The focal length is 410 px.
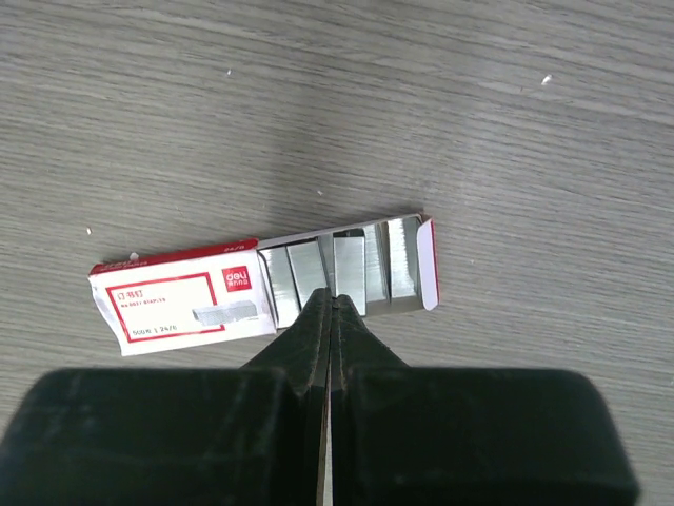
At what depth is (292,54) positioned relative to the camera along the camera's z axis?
0.466ft

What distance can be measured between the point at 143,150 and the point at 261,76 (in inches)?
2.06

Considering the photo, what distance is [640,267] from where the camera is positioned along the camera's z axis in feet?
0.577

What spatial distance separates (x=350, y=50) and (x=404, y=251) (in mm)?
77

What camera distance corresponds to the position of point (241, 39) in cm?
14.0

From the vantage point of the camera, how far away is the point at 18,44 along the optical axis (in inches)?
5.48

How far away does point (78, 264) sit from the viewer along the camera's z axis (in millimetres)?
170

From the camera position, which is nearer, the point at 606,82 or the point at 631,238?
the point at 606,82

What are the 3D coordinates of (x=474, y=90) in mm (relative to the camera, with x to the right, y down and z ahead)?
(49, -59, 148)

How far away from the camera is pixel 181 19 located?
0.451ft

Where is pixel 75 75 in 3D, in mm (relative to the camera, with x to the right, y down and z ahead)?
(-92, -62, 143)

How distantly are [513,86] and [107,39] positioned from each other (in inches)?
5.61

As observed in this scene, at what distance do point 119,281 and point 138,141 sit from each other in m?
0.055

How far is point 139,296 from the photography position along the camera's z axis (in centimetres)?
16.4

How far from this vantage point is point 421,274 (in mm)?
163

